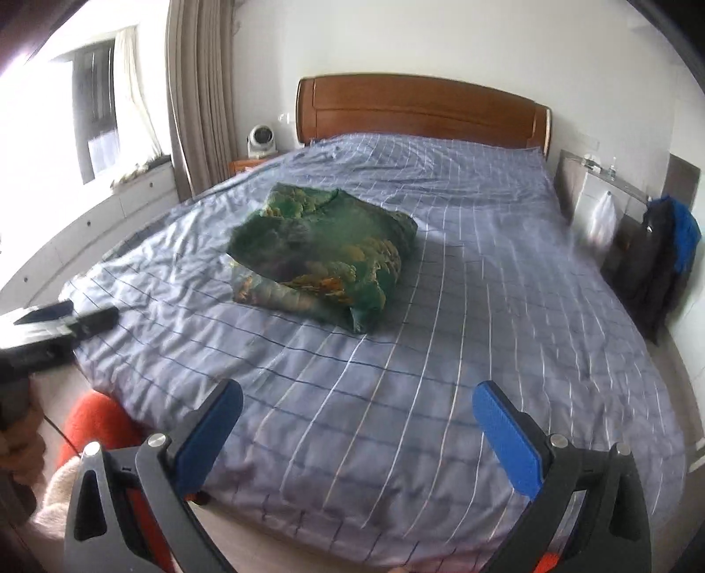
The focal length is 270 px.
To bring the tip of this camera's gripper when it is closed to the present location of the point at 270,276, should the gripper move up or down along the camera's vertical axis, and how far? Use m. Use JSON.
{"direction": "up", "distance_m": 0.075}

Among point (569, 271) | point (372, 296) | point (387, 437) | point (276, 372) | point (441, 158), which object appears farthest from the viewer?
point (441, 158)

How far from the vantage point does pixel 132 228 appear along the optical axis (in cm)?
140.1

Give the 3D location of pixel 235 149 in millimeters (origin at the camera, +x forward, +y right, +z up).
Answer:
(2034, -1114, 1410)

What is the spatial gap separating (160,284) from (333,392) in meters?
0.467

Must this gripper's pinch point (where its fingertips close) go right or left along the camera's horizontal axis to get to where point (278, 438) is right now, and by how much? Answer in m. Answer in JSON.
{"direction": "left", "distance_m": 0.087}

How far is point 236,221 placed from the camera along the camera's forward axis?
0.716m

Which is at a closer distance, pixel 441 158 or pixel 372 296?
pixel 372 296

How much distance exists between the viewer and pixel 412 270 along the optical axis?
53.1 cm

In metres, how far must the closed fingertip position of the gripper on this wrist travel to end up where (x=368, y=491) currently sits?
0.180

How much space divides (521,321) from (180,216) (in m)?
1.074

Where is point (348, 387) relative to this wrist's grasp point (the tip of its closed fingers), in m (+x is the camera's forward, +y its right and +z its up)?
(0.198, -0.011, -0.070)

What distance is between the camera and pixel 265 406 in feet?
0.973

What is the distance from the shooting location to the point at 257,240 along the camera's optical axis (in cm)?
36.6

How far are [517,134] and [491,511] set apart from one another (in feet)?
6.506

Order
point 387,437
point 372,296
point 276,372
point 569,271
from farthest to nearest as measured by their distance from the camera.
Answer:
point 569,271
point 372,296
point 276,372
point 387,437

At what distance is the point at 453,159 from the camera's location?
1.333 meters

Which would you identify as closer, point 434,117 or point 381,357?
point 381,357

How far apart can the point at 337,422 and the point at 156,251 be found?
67.3 centimetres

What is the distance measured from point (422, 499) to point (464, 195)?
3.365 feet

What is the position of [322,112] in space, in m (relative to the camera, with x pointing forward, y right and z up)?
(1.615, -0.249, 1.384)

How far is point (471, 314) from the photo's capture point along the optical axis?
44.0 cm

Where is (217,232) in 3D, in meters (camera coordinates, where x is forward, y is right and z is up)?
(0.667, -0.385, 0.195)

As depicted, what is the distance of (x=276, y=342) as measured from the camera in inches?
15.25

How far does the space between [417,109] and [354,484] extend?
6.387ft

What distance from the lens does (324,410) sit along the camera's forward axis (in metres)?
0.297
